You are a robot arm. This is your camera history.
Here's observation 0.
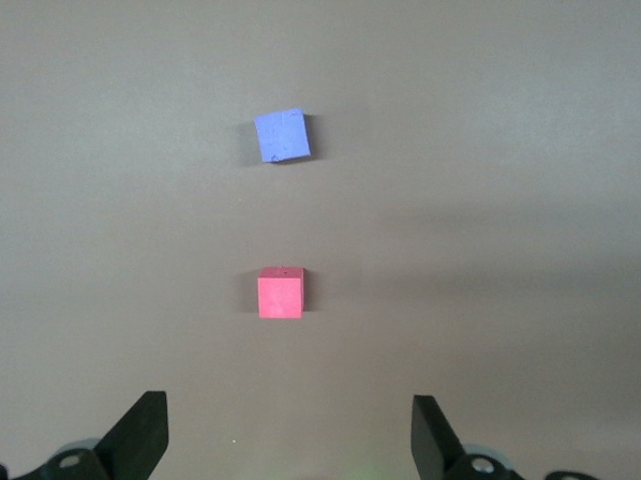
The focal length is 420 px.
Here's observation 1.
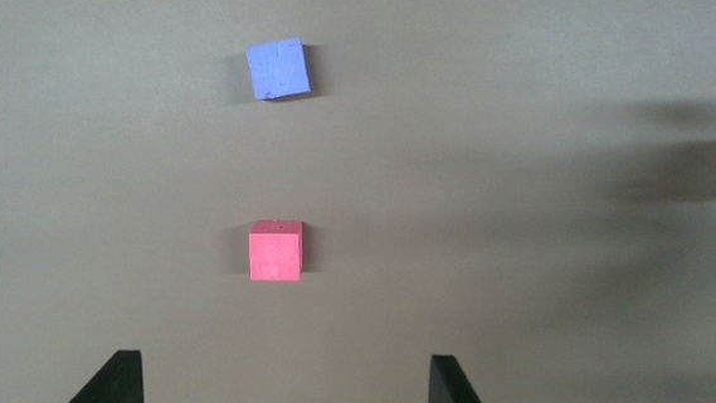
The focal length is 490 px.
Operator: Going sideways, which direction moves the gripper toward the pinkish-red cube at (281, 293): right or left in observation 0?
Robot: Left.
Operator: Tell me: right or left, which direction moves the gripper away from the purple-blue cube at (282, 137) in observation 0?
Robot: Right.
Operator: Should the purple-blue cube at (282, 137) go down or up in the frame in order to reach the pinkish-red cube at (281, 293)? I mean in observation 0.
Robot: Down.
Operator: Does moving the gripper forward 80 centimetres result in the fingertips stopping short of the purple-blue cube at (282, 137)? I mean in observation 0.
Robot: No.
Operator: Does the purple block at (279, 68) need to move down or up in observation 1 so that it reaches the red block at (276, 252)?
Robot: Down.
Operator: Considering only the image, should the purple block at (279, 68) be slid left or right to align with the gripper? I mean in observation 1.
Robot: Right.
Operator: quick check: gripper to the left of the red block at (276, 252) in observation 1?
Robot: No.
